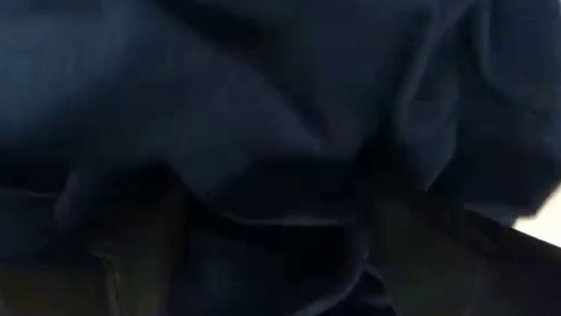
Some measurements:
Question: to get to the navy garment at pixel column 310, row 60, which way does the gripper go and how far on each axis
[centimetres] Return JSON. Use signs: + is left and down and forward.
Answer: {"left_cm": -0.7, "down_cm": -3.7, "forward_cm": 0.0}

